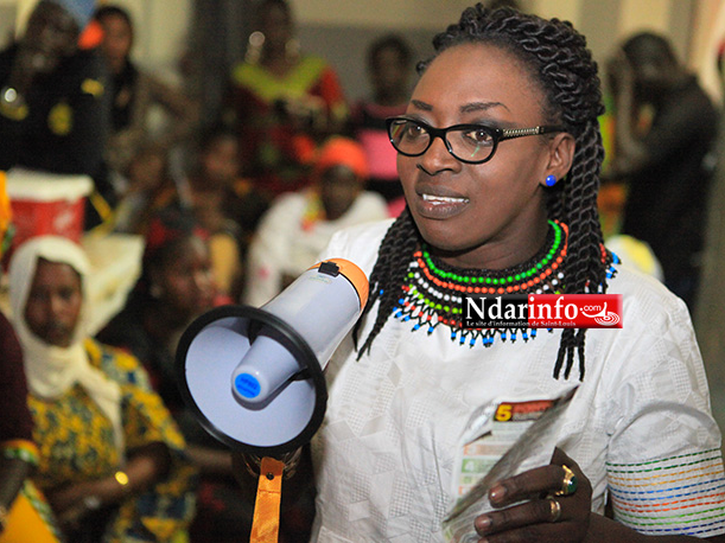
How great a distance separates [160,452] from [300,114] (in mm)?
2393

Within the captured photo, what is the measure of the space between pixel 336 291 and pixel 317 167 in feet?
10.2

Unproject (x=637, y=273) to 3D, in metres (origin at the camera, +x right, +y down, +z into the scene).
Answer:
(0.44, 0.00, 1.37)

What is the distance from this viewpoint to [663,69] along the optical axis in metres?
3.75

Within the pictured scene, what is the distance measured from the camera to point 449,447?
4.36ft

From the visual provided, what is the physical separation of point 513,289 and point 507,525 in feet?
1.17

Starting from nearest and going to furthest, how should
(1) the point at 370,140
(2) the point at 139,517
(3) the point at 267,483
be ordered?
1. (3) the point at 267,483
2. (2) the point at 139,517
3. (1) the point at 370,140

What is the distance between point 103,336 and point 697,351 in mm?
2160

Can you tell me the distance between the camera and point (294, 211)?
4036 mm

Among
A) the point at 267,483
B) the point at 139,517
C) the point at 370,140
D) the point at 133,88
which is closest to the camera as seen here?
the point at 267,483

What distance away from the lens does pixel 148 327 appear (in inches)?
122

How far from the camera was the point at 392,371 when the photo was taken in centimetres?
140

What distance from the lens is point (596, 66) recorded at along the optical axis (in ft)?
4.45

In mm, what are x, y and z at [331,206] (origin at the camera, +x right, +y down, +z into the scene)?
(-144, -302, 4034)

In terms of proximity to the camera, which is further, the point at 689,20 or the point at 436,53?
the point at 689,20

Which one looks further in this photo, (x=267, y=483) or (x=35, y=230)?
(x=35, y=230)

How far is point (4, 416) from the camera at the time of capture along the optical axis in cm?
217

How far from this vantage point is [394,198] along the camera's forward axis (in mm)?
4459

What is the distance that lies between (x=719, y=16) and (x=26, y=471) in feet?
9.90

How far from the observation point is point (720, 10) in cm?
342

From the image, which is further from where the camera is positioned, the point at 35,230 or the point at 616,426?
the point at 35,230

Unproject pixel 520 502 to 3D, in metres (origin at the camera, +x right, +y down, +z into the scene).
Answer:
(0.23, 0.34, 1.28)

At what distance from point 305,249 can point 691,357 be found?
2722 mm
